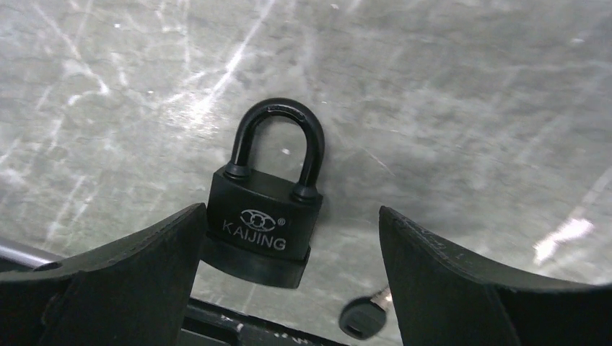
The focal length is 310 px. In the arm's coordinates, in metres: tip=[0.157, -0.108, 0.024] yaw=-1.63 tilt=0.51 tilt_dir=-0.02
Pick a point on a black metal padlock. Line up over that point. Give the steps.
Black metal padlock: pixel (264, 216)
Spot straight below the gripper: (292, 211)
Error right in the image ≈ -0.012 m
Error up in the image ≈ 0.003 m
Image right, in the arm's axes = (cos(yaw), sin(yaw)) = (cos(-1.63), sin(-1.63)) = (-0.059, -0.998)
Image up, in the arm's axes = (-sin(yaw), cos(yaw)) = (0.998, -0.059)
Move = error right × image right + error up × image up = -0.012 × (-0.059, -0.998) + 0.003 × (0.998, -0.059) = (0.004, 0.012) m
New position = tip + move = (0.157, -0.108) + (0.004, 0.012) = (0.161, -0.096) m
Distance to move = √(0.004² + 0.012²) = 0.013 m
Lined up to begin with (within 0.02 m)? 0.013 < 0.02, so yes
